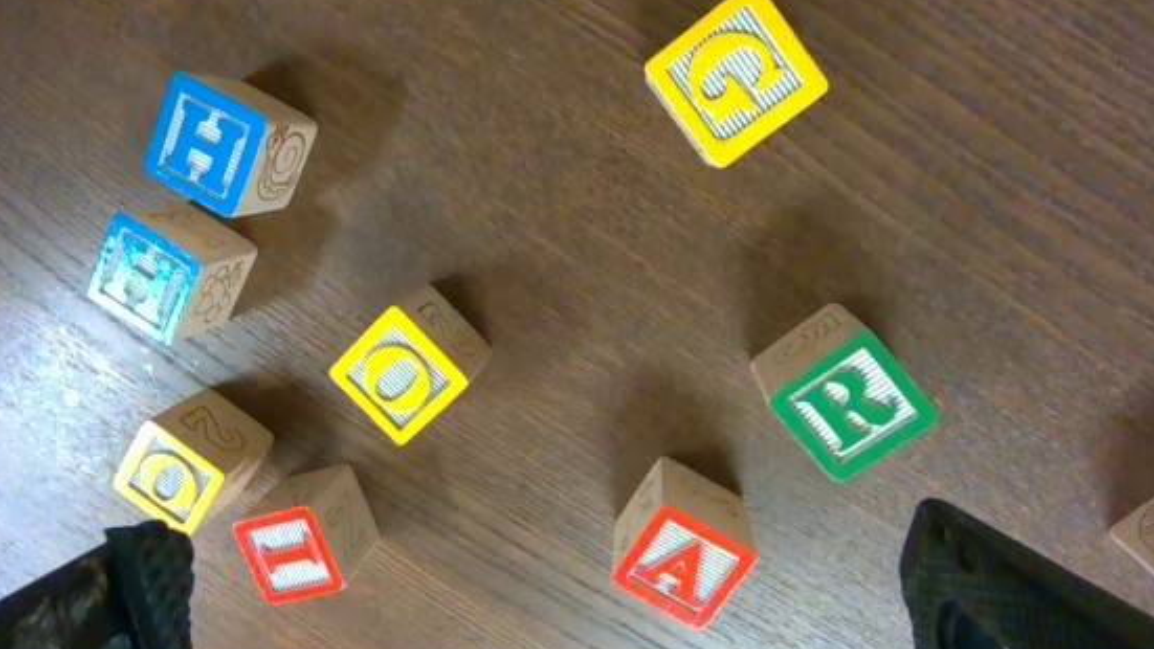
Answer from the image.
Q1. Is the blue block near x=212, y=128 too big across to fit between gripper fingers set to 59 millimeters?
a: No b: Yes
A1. a

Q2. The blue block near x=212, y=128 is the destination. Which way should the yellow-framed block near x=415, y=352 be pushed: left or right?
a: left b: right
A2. a

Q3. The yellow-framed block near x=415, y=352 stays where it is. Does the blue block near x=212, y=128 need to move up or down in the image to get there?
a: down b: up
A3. a

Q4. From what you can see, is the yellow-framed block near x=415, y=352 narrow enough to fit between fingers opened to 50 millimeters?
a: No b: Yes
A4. b

